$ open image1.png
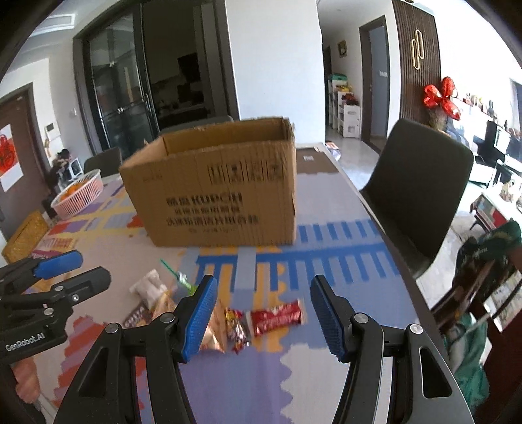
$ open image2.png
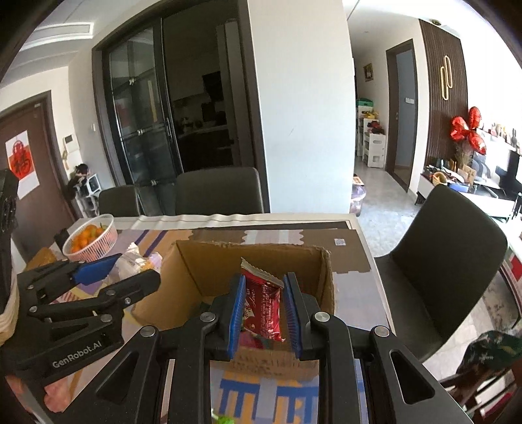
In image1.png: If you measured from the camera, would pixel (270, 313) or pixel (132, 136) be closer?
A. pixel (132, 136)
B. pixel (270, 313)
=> B
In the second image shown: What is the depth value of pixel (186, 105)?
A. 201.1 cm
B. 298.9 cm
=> B
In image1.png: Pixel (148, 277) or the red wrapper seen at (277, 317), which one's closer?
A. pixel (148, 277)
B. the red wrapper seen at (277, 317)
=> B
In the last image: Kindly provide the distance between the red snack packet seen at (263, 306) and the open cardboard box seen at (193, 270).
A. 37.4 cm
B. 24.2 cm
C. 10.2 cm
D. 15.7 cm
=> B
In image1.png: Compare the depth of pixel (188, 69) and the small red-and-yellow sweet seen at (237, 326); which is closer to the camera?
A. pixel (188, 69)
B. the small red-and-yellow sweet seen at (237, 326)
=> B
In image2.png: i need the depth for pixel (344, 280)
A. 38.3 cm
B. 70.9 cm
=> A
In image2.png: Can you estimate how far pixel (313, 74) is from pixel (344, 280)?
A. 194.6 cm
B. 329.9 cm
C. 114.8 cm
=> C
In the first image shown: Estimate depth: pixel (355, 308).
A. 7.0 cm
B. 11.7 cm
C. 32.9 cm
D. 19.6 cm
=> D
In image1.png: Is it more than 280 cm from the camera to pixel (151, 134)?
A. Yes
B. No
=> B
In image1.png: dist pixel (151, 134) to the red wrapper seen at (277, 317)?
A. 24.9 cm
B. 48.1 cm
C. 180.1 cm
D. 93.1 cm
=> C
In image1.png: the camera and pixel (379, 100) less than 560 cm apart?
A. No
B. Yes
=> B
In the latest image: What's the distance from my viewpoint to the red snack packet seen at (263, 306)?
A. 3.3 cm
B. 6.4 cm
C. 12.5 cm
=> C
